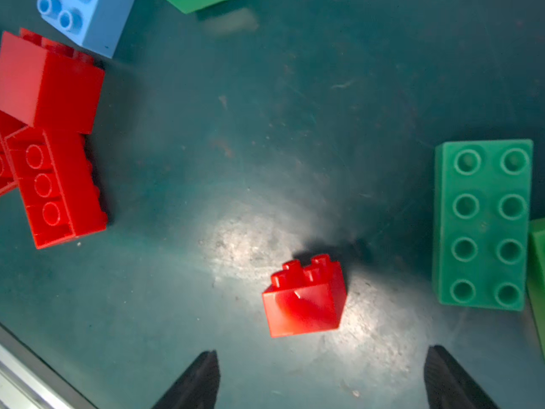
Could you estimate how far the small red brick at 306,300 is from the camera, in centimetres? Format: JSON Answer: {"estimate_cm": 12.1}
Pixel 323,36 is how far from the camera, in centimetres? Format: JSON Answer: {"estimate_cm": 13.9}
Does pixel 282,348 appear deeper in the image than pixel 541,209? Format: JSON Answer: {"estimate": true}
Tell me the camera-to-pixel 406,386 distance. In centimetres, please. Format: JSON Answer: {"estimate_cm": 13.9}
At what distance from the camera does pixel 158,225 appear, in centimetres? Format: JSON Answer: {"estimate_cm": 18.5}
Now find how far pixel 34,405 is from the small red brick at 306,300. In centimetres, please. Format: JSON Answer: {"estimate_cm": 23.4}
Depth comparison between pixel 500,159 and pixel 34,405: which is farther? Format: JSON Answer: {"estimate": "pixel 34,405"}
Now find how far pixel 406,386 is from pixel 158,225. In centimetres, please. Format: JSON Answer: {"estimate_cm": 16.4}
